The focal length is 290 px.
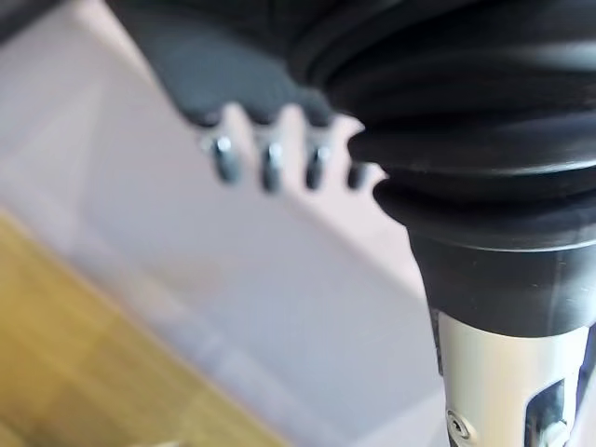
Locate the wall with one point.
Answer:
(233, 308)

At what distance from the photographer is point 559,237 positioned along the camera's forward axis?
0.205 feet

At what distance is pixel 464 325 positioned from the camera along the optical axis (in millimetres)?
94

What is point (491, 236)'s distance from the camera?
0.220 ft

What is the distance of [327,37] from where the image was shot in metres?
0.062

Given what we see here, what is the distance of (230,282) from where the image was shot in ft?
1.645

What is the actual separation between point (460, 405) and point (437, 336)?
2.8 centimetres

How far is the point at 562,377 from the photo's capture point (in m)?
0.089

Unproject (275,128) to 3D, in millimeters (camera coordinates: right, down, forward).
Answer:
(-12, -47, 123)

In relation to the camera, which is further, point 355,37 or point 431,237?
point 431,237

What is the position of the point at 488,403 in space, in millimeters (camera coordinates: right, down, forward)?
(64, 57, 101)

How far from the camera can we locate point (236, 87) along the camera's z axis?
3.74 inches

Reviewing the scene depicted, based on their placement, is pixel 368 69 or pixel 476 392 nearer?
pixel 368 69

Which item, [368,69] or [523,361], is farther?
[523,361]

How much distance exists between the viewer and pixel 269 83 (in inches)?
3.66

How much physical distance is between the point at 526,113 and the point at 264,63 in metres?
0.066

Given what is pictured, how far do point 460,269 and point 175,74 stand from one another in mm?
104

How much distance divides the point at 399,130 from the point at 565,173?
0.114 feet
